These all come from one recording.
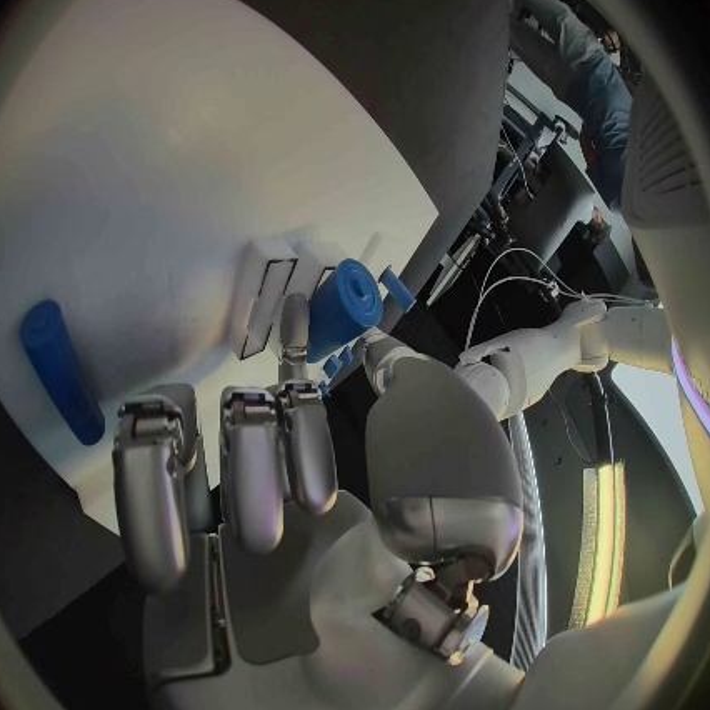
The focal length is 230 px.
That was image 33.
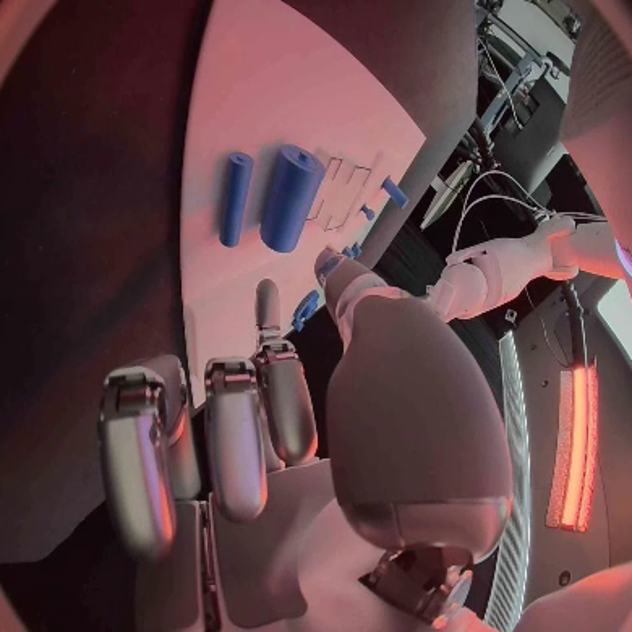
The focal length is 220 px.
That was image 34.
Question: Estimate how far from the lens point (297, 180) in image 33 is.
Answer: 0.087 metres.

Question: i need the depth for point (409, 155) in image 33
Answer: 0.143 metres.

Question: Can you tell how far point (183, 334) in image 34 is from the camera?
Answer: 0.185 metres.

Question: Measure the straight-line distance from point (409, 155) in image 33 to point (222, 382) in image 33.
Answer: 0.191 metres.

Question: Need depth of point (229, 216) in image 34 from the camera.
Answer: 0.120 metres.

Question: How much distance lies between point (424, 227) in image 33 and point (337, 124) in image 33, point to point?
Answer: 0.219 metres.

